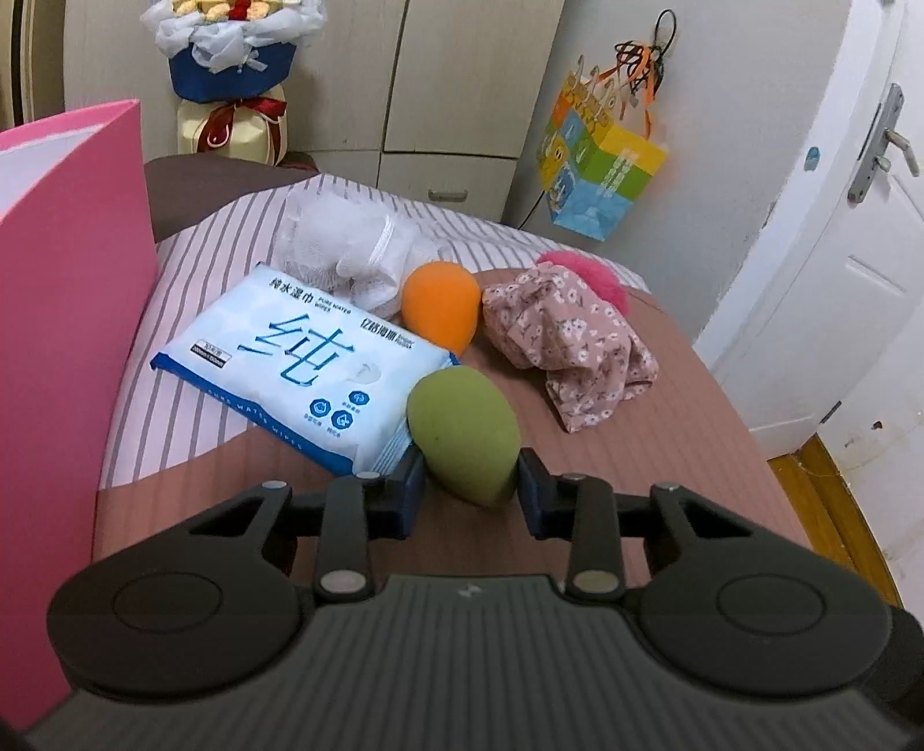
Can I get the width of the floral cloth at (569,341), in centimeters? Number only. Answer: 4.4
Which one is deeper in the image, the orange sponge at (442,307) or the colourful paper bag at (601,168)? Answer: colourful paper bag
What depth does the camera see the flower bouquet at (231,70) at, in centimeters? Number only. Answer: 41.4
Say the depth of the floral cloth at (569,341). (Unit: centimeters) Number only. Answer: 17.1
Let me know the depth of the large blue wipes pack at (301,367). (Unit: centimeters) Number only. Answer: 16.6
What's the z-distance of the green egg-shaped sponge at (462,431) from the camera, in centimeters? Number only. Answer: 13.8
